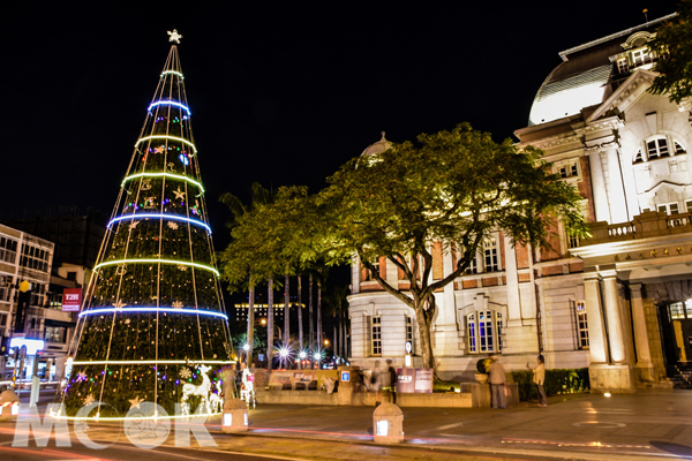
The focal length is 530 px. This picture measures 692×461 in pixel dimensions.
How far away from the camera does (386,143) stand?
39750 millimetres

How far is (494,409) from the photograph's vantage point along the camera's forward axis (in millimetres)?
17531

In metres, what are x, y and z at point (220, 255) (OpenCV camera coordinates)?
(-5.59, 1.11, 23.88)

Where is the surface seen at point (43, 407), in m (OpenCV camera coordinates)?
(-13.06, 7.64, 23.08)

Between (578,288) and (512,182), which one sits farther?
(578,288)

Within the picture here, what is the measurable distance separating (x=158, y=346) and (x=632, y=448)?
13.3 m

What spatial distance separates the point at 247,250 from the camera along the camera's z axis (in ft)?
74.7

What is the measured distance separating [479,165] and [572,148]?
14.7 m

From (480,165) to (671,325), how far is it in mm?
16593

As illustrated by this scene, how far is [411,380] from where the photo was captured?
66.5 feet

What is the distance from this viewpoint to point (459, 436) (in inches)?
475

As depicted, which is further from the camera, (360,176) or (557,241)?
(557,241)

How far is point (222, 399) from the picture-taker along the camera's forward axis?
60.2 feet

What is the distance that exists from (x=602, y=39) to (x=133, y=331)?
110ft

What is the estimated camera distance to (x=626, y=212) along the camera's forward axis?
2819cm

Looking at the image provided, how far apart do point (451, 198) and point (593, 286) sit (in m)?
8.43

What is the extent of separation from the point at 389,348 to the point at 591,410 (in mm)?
19964

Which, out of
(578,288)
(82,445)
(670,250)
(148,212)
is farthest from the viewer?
(578,288)

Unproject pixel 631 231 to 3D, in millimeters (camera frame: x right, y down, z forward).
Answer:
(12349, 25, 23141)

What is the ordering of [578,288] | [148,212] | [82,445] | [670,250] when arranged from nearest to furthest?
[82,445], [148,212], [670,250], [578,288]

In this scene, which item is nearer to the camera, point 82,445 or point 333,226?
point 82,445

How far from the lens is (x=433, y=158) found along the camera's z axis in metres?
19.6

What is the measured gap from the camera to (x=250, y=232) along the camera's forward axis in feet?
74.9
